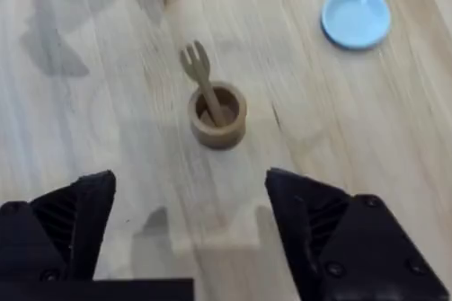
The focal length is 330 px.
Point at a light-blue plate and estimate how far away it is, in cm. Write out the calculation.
Location: (356, 21)
Edge pixels: (321, 25), (389, 25)
Apparent size = 389 - 321 = 68 px
Physical size: about 7.8 cm
Distance from the camera = focal length * physical size / apparent size = 330 * 7.8 / 68 = 37.9 cm
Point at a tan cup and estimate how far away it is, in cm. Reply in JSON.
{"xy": [218, 115], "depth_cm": 34.5}
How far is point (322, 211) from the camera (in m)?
0.166
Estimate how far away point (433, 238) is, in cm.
35.8
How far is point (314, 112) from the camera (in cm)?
38.2
